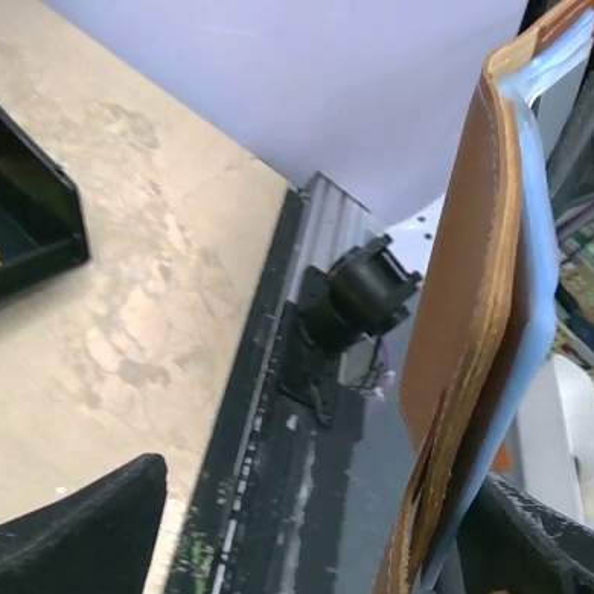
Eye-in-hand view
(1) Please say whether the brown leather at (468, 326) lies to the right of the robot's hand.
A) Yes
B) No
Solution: A) Yes
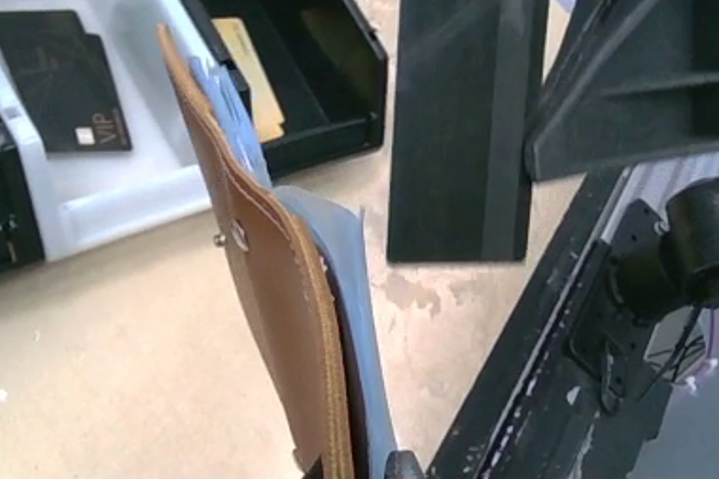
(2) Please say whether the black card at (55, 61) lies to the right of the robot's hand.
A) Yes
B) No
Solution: B) No
